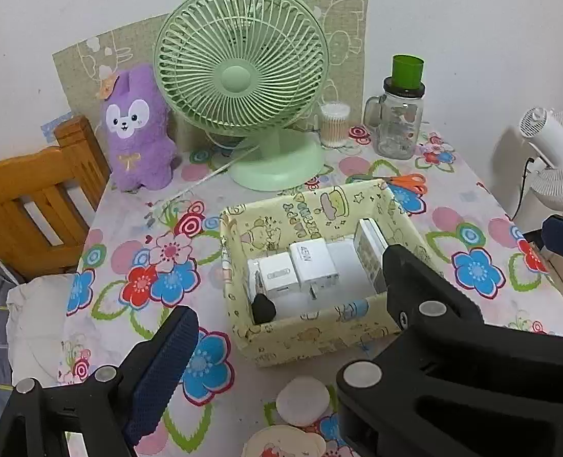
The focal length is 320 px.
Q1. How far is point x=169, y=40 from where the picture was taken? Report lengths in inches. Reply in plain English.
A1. In camera coordinates, point x=169, y=40 has a depth of 11.8 in.

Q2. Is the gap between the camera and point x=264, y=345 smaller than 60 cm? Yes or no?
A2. Yes

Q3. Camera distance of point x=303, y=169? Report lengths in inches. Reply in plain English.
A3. Seen from the camera, point x=303, y=169 lies at a depth of 20.3 in.

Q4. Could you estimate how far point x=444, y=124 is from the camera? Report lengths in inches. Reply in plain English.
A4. Point x=444, y=124 sits 26.0 in from the camera.

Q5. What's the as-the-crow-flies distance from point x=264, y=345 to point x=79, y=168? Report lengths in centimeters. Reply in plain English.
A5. Between point x=264, y=345 and point x=79, y=168, the distance is 54.7 cm.

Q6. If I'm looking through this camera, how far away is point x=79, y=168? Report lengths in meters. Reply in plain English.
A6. From where the picture was taken, point x=79, y=168 is about 0.547 m away.

